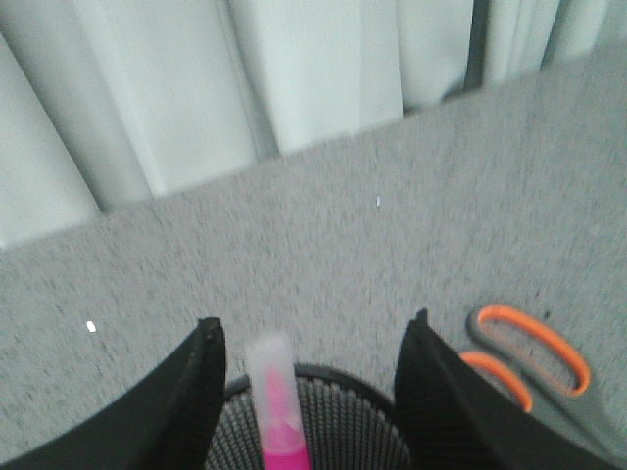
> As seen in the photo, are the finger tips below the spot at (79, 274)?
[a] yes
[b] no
a
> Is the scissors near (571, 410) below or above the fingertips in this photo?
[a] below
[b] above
a
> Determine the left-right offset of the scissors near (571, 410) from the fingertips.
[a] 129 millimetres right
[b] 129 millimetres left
a
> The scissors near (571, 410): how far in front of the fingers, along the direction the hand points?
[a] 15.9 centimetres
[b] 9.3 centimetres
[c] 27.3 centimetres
b
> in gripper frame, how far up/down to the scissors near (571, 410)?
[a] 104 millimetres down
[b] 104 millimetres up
a
